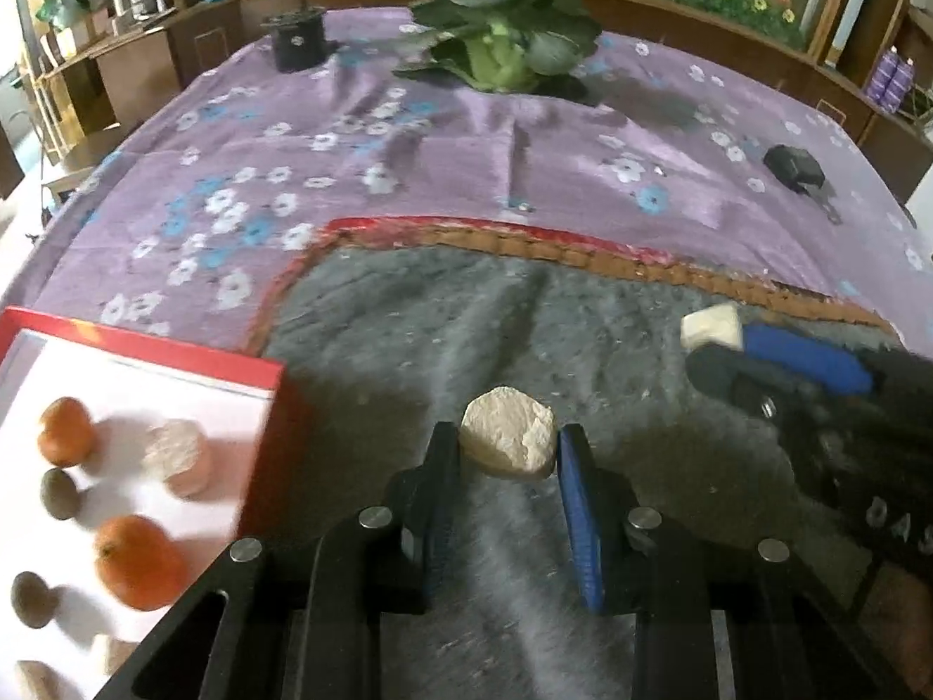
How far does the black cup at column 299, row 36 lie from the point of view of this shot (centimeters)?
32.7 centimeters.
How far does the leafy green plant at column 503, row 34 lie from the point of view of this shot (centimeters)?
28.1 centimeters.
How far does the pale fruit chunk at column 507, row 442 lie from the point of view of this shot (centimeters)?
11.5 centimeters.
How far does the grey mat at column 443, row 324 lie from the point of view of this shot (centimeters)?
18.5 centimeters.
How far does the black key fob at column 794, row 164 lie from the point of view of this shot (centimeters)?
29.8 centimeters.
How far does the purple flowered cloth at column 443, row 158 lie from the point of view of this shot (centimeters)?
26.7 centimeters.
